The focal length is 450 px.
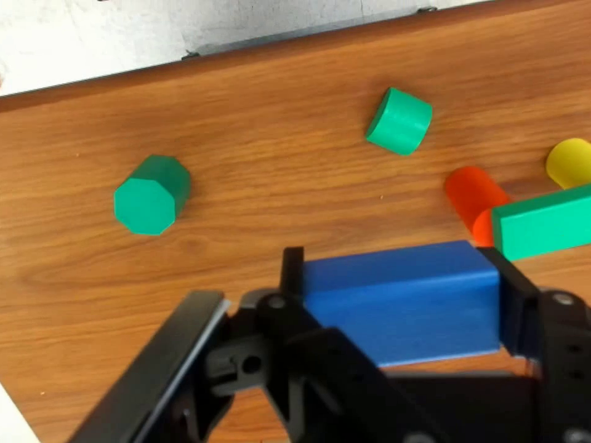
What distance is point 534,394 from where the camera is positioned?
8.6cm

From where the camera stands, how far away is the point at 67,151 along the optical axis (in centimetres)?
30.9

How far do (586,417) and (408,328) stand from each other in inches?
2.65

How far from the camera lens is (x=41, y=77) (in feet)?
3.424

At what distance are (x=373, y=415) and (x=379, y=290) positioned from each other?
0.206 ft

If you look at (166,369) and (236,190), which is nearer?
(166,369)

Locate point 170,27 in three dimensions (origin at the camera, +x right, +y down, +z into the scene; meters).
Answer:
(-0.263, -0.410, 0.971)

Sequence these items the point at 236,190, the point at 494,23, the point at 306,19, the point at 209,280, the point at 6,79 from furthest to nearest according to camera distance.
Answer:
the point at 6,79 > the point at 306,19 > the point at 209,280 > the point at 236,190 > the point at 494,23

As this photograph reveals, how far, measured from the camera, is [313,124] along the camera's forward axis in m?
0.297

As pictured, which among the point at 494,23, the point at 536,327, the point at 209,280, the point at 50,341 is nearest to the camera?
the point at 536,327

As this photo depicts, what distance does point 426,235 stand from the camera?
33.3 centimetres

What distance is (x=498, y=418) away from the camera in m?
0.082

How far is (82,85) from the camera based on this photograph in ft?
0.968

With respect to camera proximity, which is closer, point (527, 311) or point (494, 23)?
point (527, 311)

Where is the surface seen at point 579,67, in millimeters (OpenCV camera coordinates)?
(178, -97, 274)

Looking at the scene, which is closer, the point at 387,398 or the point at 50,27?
the point at 387,398

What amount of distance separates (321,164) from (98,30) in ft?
2.885

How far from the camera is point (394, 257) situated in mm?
148

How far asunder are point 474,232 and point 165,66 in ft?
0.713

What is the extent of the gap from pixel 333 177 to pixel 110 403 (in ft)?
0.801

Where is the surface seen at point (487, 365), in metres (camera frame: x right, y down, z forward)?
(0.171, 0.128, 0.394)

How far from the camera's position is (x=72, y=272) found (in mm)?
356

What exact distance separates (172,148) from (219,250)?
0.083 meters
